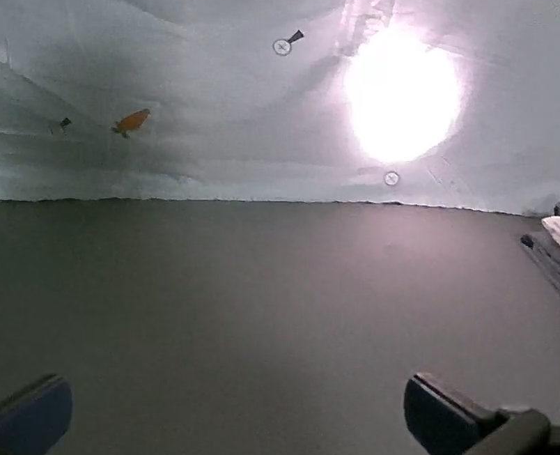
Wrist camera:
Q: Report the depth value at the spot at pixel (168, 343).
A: 53.5 cm
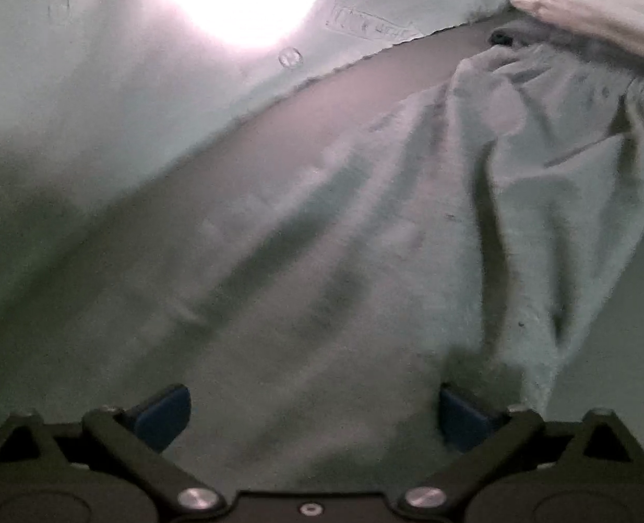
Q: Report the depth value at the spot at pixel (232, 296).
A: 26.1 cm
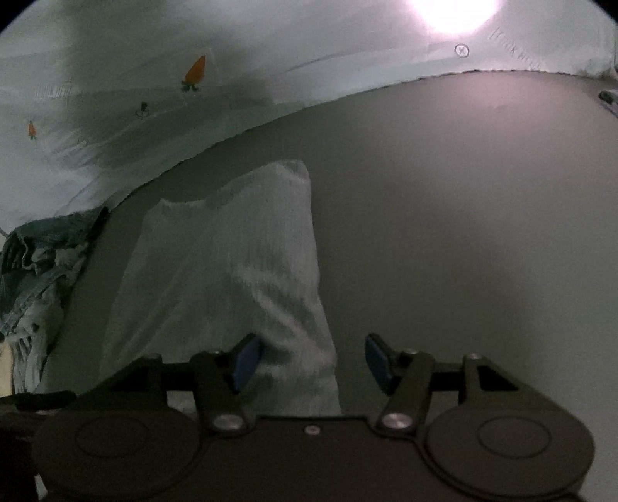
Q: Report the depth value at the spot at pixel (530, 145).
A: 20.4 cm
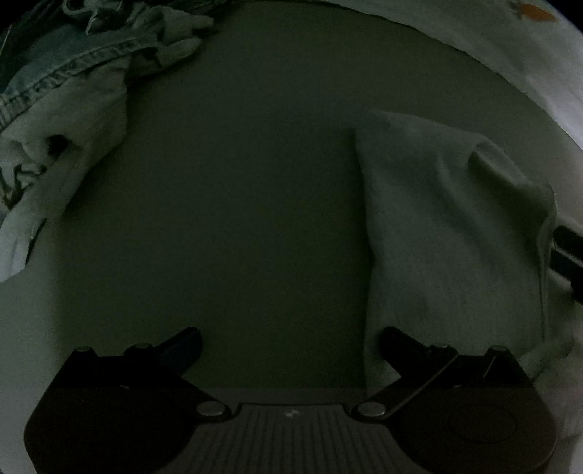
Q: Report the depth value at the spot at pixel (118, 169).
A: 16.6 cm
